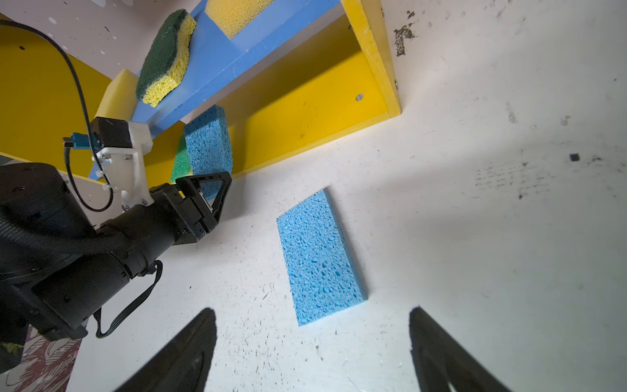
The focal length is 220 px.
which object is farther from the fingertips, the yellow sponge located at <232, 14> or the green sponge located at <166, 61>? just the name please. The green sponge.
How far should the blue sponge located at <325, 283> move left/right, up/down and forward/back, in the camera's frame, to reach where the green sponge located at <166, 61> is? Left by 6.9 inches, up by 8.7 inches and forward by 0.8 inches.
